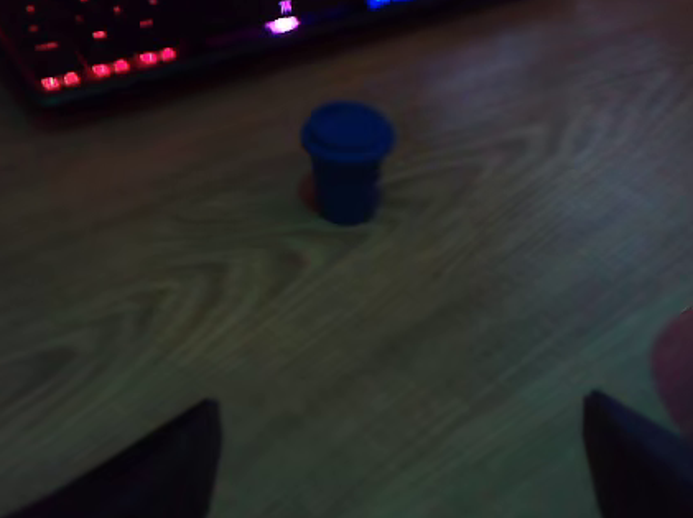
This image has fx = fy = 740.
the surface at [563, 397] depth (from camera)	241 mm
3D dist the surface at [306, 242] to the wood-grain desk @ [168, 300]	59 mm
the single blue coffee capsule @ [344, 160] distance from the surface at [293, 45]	152 mm
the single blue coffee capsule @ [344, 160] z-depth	278 mm
